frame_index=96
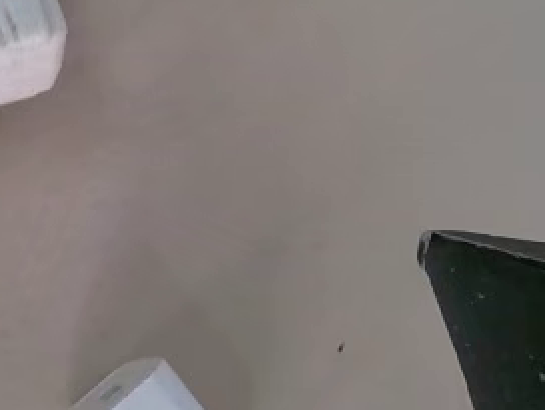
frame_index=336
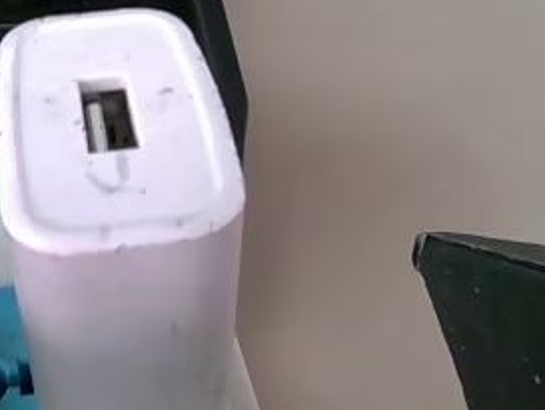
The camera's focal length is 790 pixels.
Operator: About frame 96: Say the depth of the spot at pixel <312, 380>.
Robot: about 21.7 cm
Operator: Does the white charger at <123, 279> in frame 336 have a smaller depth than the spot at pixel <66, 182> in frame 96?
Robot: yes
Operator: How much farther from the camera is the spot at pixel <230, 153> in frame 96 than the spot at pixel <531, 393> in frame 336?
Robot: 13.8 cm
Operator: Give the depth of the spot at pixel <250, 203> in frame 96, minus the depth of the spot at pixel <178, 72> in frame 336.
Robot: 12.7 cm
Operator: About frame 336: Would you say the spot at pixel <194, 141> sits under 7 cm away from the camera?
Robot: no
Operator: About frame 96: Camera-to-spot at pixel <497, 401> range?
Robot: about 9.4 cm
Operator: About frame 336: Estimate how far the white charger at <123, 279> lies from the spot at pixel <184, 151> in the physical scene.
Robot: about 1.6 cm
